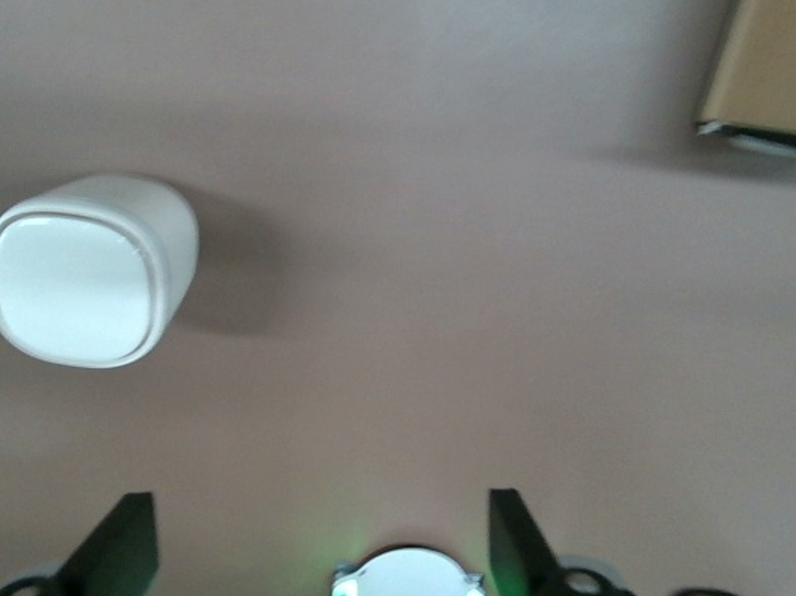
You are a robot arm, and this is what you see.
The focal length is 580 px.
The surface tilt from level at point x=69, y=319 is 1°.
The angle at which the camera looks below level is 66°.
